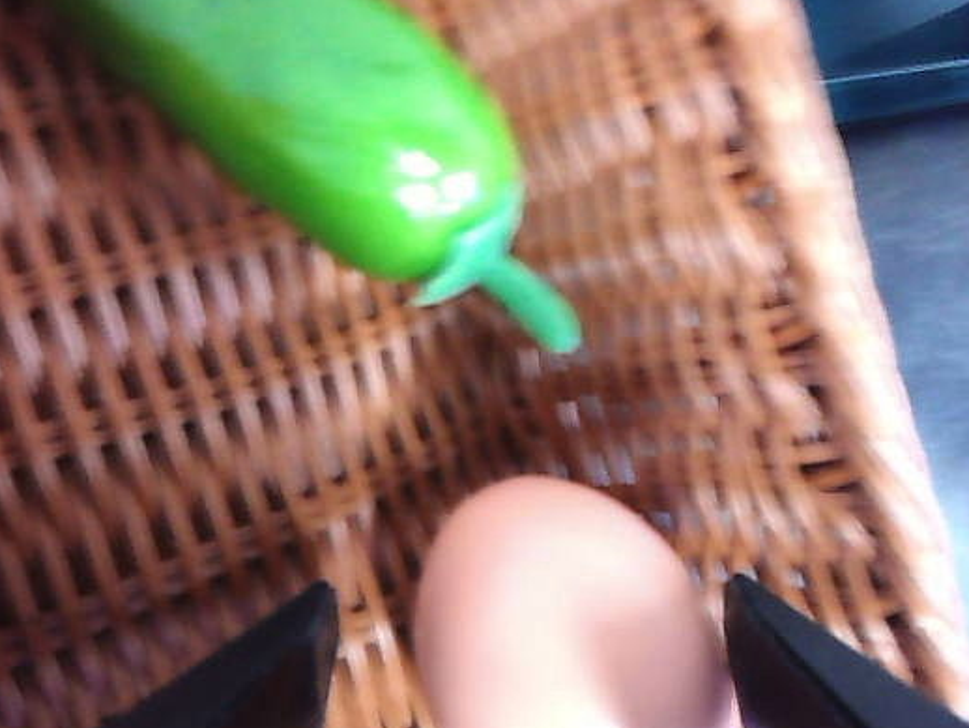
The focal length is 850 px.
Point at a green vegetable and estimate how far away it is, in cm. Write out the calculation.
Pixel: (298, 100)
Endpoints: (250, 194), (395, 6)
Apparent size = √((395 − 250)² + (194 − 6)²) = 237 px
Actual size ≈ 3.1 cm
Depth = focal length × actual size ÷ apparent size = 850 × 3.1 ÷ 237 = 11.1 cm
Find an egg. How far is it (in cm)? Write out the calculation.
Pixel: (577, 667)
Endpoints: (437, 725), (710, 620)
Apparent size = √((710 − 437)² + (725 − 620)²) = 292 px
Actual size ≈ 4.1 cm
Depth = focal length × actual size ÷ apparent size = 850 × 4.1 ÷ 292 = 11.9 cm
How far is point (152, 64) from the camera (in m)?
0.105
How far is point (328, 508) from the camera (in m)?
0.135
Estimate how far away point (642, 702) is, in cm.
11.3
